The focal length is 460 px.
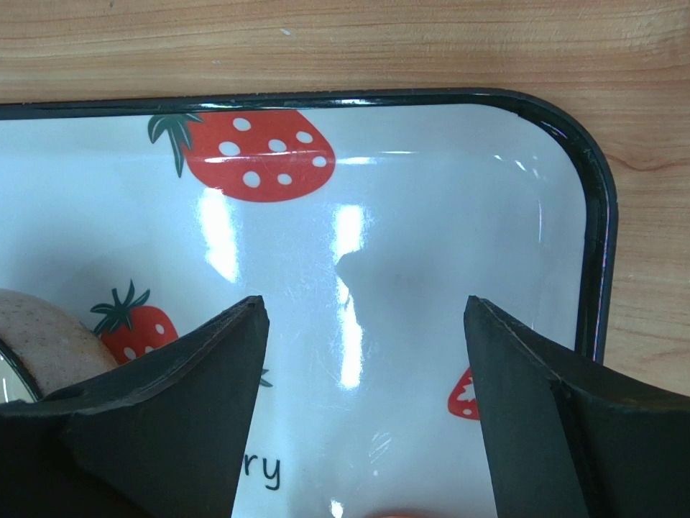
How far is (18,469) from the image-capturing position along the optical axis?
51 millimetres

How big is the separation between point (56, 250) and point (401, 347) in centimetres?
17.4

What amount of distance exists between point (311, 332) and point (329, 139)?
0.260 ft

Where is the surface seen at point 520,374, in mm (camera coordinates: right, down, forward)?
(35, 23, 92)

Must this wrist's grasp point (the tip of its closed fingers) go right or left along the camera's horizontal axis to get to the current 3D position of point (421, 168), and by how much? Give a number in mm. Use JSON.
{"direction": "right", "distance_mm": 23}

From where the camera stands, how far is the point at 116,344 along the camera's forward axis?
22.9cm

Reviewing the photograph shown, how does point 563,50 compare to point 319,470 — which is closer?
point 563,50

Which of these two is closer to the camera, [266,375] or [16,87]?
[266,375]

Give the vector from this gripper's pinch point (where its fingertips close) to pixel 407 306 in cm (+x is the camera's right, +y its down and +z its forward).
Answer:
(1.9, 0.2, 3.3)

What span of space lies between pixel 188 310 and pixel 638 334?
0.18 metres

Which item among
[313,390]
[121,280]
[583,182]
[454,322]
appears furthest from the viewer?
[121,280]

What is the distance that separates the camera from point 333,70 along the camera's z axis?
18.0 cm

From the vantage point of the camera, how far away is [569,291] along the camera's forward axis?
0.508 feet

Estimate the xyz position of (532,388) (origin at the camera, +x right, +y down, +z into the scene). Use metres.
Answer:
(0.035, 0.024, 0.085)

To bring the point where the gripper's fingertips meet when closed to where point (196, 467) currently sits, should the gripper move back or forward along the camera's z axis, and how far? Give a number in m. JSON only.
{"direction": "back", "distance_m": 0.059}

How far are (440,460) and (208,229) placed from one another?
13.8cm

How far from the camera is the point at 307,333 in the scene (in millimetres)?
198

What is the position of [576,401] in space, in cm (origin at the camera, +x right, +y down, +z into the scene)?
(3.5, 2.1, 6.7)

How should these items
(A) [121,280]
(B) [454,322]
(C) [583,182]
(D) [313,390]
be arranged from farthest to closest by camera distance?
(A) [121,280], (D) [313,390], (B) [454,322], (C) [583,182]

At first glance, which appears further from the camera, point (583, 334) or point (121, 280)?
point (121, 280)

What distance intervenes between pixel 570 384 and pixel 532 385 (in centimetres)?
1.1

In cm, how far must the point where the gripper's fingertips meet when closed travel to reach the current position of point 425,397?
6.0

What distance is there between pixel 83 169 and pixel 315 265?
12.0cm

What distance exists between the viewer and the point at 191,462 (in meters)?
0.09

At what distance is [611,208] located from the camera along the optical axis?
143mm

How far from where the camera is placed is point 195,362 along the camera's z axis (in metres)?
0.09

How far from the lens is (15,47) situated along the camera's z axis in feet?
0.73
